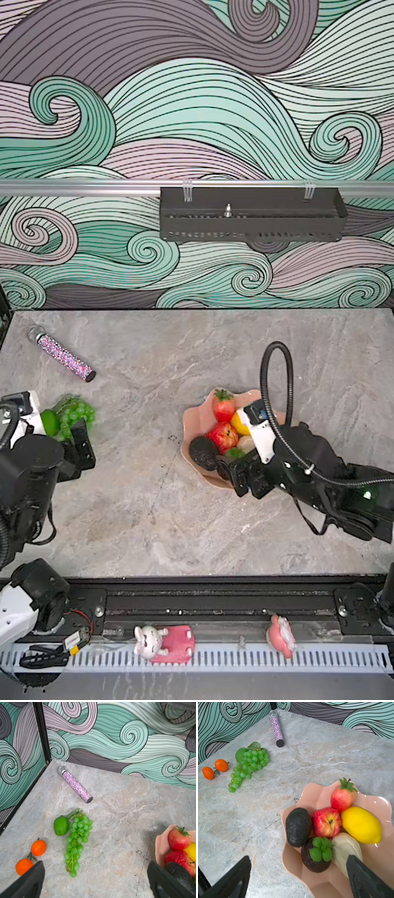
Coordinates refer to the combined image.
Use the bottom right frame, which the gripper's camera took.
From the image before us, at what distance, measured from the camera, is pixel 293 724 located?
1.838 ft

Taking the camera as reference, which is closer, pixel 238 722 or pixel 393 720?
pixel 393 720

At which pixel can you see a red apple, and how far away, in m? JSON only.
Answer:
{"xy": [326, 822], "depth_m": 0.227}

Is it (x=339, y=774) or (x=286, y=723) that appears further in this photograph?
(x=286, y=723)

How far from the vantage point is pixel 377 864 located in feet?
0.711

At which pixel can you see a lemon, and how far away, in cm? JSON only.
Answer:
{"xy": [361, 825], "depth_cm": 22.0}

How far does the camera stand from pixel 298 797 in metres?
0.352

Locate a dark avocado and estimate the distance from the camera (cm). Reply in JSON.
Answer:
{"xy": [297, 827], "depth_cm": 21.0}

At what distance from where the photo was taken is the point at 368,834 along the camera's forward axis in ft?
0.704

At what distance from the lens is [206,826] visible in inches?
13.51

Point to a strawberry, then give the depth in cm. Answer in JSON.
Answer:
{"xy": [342, 798], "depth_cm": 23.6}

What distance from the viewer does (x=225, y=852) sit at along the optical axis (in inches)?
11.74

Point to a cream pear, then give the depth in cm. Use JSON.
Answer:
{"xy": [346, 851], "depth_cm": 20.3}

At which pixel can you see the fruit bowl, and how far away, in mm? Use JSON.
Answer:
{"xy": [392, 854], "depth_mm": 210}

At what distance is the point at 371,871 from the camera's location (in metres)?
0.076

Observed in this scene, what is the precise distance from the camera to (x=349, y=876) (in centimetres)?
9.2

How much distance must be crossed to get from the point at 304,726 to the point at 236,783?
1.339 ft

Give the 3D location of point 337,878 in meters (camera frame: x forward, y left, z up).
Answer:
(0.220, -0.083, -0.146)

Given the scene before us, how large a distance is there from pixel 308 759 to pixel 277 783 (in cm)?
15.0

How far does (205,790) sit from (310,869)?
17.49 inches

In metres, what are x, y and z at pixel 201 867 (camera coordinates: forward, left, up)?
(0.288, 0.239, -0.161)

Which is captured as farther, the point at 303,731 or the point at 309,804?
the point at 303,731

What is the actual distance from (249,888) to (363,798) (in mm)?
329
